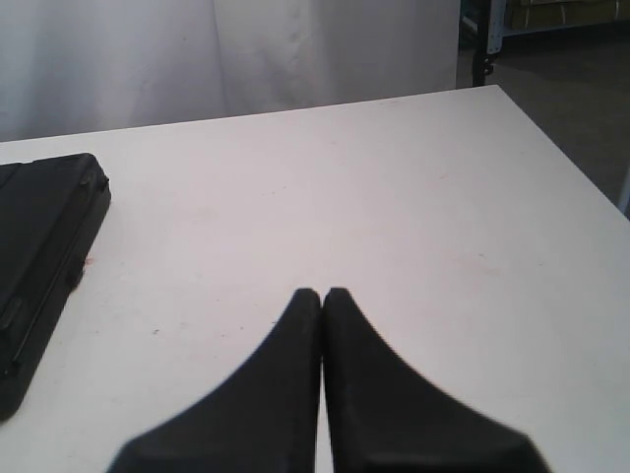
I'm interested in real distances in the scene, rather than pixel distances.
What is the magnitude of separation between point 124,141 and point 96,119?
0.268 m

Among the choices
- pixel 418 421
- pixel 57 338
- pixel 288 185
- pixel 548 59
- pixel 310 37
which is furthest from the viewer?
pixel 548 59

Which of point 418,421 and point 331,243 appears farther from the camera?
point 331,243

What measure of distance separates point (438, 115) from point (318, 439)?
17.94 inches

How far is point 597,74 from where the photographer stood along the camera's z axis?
2.647m

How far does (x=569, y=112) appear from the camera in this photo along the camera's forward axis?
2310 millimetres

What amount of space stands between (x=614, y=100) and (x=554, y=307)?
8.129 feet

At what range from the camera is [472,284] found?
37.4 centimetres

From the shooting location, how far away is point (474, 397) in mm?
296

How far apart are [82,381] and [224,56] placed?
2.036 feet

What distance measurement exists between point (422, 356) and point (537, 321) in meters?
0.087

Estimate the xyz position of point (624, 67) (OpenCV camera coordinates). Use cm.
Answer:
(170.6, -82.2, 268.7)

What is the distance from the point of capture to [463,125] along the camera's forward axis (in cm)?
59.3

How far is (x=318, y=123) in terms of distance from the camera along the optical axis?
63.7cm

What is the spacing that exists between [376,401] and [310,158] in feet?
1.657

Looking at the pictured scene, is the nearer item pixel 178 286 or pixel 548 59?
pixel 178 286

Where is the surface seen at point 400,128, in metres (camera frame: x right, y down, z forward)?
(0.107, -0.110, 0.604)

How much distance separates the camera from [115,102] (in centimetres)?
85.2

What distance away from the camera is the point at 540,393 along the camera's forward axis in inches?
11.59

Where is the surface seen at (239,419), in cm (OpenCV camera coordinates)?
(-1.0, 2.6, 6.3)

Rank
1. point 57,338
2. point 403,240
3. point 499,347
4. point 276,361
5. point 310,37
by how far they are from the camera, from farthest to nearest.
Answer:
1. point 310,37
2. point 403,240
3. point 57,338
4. point 499,347
5. point 276,361

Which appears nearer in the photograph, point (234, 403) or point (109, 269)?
point (234, 403)

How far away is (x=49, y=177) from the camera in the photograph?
454 millimetres
